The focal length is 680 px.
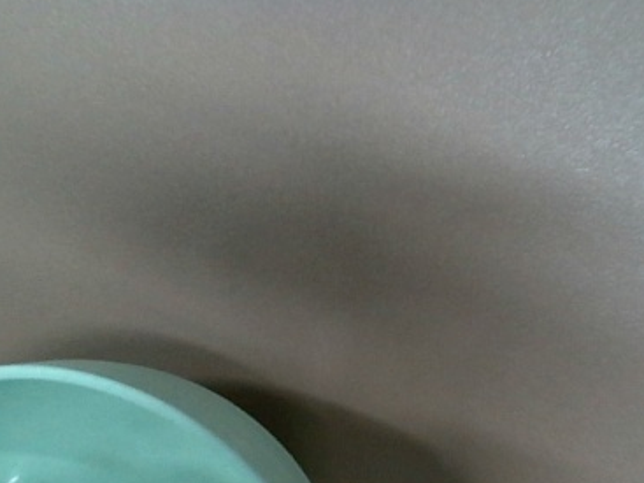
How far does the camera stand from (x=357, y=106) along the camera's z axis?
181 millimetres

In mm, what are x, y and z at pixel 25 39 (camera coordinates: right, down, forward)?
(-82, -55, 203)

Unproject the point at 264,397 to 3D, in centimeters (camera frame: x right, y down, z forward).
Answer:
(-1.6, 4.5, 19.4)

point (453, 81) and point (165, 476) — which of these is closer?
point (453, 81)

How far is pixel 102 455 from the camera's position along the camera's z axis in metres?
0.20

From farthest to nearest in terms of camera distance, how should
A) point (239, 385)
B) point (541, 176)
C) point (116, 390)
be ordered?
point (239, 385)
point (541, 176)
point (116, 390)

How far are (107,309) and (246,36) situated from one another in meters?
0.09

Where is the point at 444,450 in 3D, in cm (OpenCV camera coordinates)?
(3.4, 5.8, 18.2)

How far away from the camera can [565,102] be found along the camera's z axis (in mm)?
167

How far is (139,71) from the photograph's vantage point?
0.20 m

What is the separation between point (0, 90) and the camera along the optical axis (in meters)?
0.21

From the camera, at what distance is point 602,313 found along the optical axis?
168 millimetres

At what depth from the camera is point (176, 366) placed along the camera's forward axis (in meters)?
0.20

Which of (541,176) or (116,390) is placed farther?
(541,176)

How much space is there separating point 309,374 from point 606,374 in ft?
0.26

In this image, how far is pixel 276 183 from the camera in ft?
0.62

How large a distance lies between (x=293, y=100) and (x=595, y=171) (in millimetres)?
80

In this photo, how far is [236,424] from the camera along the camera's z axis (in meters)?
0.16

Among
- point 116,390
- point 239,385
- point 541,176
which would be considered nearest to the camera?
point 116,390

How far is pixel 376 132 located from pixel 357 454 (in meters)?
0.09

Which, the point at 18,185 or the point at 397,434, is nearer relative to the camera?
the point at 397,434

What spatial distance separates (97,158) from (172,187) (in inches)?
0.93

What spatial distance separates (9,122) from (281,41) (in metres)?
0.08
